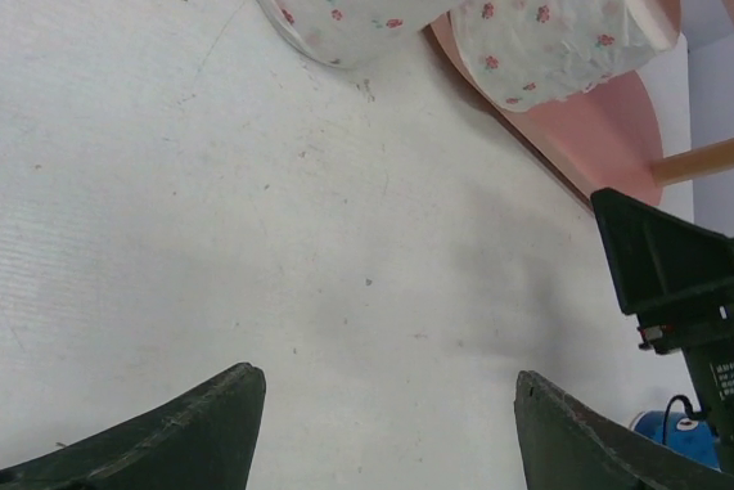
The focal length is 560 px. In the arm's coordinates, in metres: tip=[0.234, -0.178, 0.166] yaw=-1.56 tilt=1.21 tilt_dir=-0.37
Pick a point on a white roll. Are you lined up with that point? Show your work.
White roll: pixel (543, 48)
Where the gripper would land if lowered vertically: (161, 389)
Offset right in the image ≈ 0.183 m
Offset up in the image ≈ 0.221 m
Image right, in the arm's axes = (cos(yaw), sin(yaw)) = (cos(-1.56), sin(-1.56)) = (0.011, -1.000)
Image up, in the arm's axes = (-sin(yaw), cos(yaw)) = (1.000, 0.011)
Move = offset right × image right + offset up × image up = 0.183 × (0.011, -1.000) + 0.221 × (1.000, 0.011) = (0.223, -0.181) m
Target = tip + move = (0.234, -0.178) + (0.223, -0.181) = (0.457, -0.359) m
Distance to move = √(0.223² + (-0.181)²) = 0.287 m
Lined up (within 0.02 m)? 0.287 ≥ 0.02, so no
